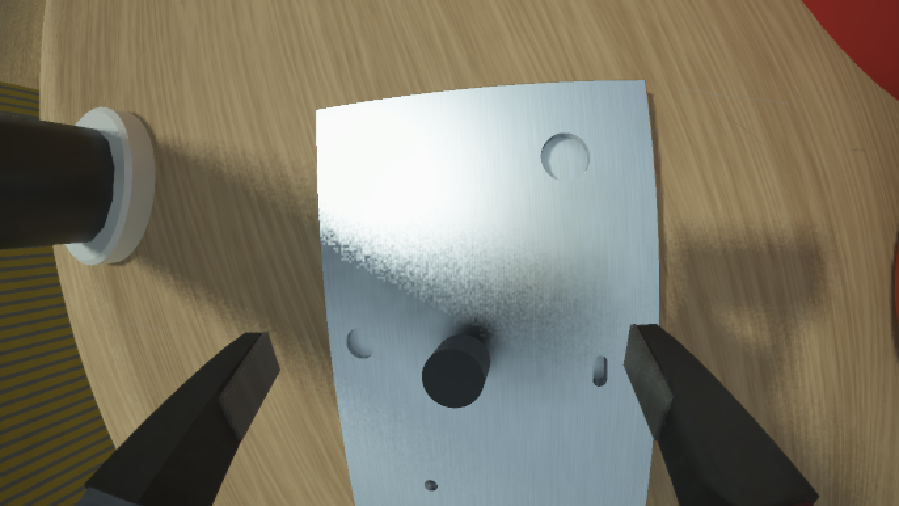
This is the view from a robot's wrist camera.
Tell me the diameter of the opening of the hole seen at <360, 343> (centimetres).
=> 1.2
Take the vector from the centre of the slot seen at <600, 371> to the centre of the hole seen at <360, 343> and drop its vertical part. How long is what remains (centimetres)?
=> 9.0
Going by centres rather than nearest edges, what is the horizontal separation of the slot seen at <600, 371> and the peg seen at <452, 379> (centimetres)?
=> 5.0
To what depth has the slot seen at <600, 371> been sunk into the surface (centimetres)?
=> 0.8
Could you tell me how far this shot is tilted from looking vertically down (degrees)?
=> 12
